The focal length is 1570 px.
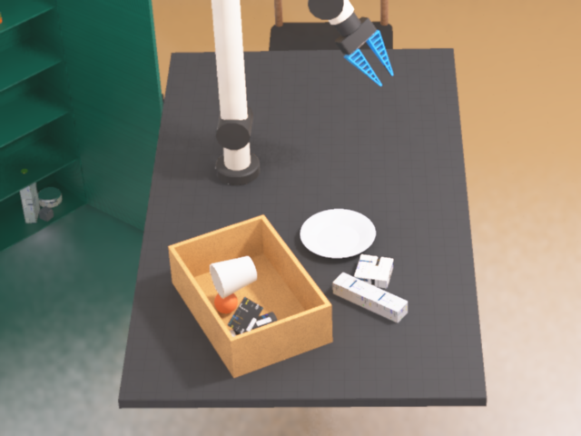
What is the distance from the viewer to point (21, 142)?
5556 mm

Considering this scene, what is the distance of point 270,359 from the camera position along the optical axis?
371.3cm

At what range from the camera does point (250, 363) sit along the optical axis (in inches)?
145.26

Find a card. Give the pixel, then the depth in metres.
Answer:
[245, 316], 3.762 metres

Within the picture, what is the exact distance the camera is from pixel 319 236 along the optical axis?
407.2 cm

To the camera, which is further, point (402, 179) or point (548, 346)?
point (548, 346)

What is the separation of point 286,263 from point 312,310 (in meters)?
0.230

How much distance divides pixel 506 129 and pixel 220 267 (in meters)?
2.390

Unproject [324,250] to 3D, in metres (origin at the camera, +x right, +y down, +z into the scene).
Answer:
(0.087, 0.083, 4.027)

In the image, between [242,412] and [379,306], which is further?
[242,412]

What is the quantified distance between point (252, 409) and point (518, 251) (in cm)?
114.3

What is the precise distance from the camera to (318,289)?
12.280ft

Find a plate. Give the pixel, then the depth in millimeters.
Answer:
(338, 233), 4078 millimeters

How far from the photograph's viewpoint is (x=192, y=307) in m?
3.854

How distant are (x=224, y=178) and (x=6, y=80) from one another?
4.059 ft

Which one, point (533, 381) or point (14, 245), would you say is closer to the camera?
point (533, 381)

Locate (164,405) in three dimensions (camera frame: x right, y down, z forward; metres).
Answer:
(-0.293, 0.436, 3.659)

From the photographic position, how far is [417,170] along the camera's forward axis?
427.9cm

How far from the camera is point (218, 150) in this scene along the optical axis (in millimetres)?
4381
